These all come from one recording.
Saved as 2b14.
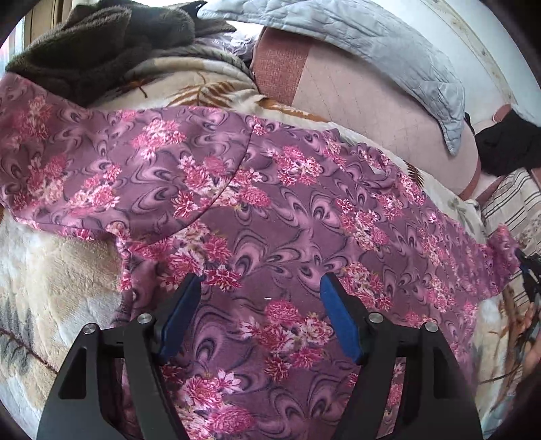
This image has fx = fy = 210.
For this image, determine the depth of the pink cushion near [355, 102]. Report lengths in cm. 33.3 cm from the camera.
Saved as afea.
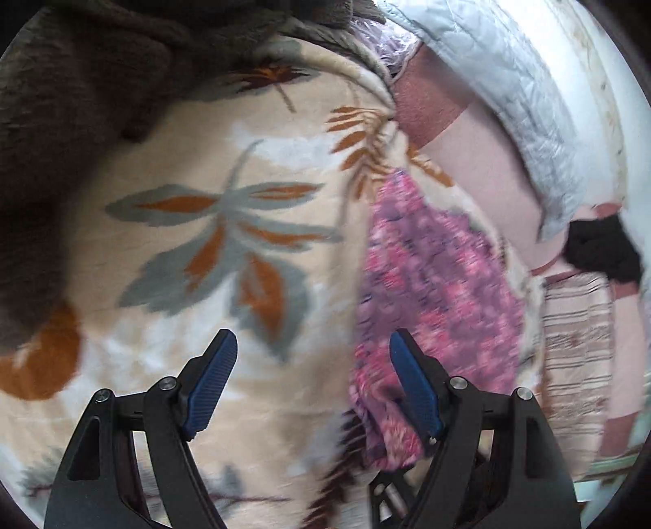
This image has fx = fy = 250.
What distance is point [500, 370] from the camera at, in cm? Its depth is about 30.1 cm.
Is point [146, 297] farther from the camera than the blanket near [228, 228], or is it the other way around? That's the blanket near [228, 228].
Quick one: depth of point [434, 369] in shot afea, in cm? About 7.9 cm from the camera.
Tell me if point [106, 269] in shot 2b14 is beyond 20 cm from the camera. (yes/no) no
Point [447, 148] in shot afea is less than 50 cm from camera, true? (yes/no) yes
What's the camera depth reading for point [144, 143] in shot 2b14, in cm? Point [144, 143] in shot 2b14 sits about 14.9 cm away.
